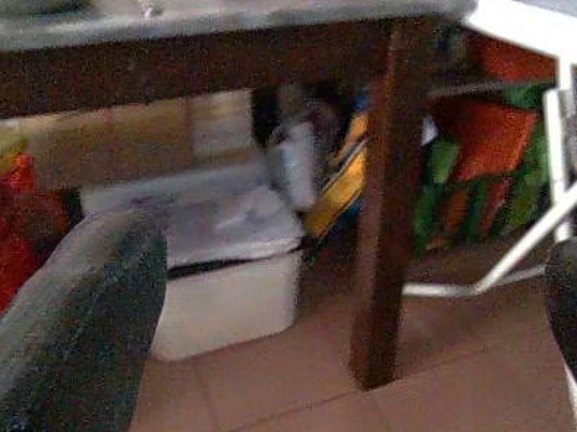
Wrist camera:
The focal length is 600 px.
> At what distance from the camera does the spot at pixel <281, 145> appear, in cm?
approximately 118.6 cm
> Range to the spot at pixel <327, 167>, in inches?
approximately 46.6 in
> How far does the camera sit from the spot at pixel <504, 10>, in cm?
approximately 69.5 cm
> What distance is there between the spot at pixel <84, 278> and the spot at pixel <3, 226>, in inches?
approximately 35.4 in
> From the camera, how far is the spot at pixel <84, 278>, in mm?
approximately 76 mm
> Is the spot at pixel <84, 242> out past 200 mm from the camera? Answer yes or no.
no
